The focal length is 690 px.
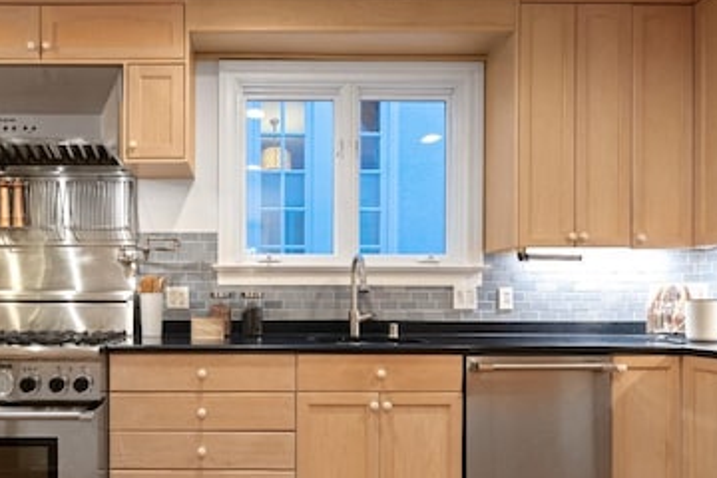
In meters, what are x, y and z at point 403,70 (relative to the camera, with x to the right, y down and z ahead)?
(0.20, -0.82, 3.61)

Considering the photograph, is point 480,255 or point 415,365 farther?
point 480,255

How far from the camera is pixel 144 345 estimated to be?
2.75 metres

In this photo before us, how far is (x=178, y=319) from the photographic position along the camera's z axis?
3337mm

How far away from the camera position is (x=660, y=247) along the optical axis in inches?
135

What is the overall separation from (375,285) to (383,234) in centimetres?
27

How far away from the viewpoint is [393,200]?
3.62 meters

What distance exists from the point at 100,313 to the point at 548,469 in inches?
83.2

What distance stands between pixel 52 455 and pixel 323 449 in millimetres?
1094

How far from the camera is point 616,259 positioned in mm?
3675

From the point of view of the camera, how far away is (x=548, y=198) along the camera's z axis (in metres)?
3.33

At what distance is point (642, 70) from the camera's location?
3441 mm

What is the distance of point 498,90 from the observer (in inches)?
138

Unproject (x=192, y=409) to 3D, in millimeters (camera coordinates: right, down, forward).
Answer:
(-682, 701, 2731)

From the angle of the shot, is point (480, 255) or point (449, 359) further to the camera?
point (480, 255)

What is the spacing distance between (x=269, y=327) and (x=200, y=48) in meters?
1.41

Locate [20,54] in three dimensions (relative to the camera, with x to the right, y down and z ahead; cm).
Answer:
(-149, -82, 296)

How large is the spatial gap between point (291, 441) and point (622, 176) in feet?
6.30

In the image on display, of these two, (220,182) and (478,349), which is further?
(220,182)

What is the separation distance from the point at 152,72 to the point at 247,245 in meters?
0.95

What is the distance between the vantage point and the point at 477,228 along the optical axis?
3.61 metres
